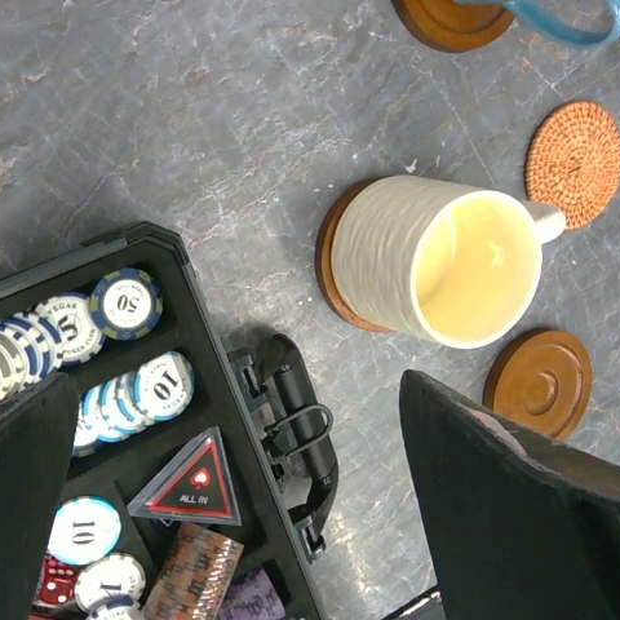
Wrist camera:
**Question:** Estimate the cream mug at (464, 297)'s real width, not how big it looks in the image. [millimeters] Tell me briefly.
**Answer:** In reality, the cream mug at (464, 297) is 87 mm wide.

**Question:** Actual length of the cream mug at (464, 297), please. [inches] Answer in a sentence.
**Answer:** The overall length of the cream mug at (464, 297) works out to 4.8 in.

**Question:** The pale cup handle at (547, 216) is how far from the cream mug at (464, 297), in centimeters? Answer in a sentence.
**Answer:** The estimated distance from the pale cup handle at (547, 216) to the cream mug at (464, 297) is 6.8 cm.

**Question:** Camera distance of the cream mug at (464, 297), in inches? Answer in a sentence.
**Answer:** The range from the camera to the cream mug at (464, 297) is 14.2 in.

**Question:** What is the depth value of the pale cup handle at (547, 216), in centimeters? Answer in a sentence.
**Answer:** Relative to the camera, the pale cup handle at (547, 216) sits at a depth of 33.5 cm.

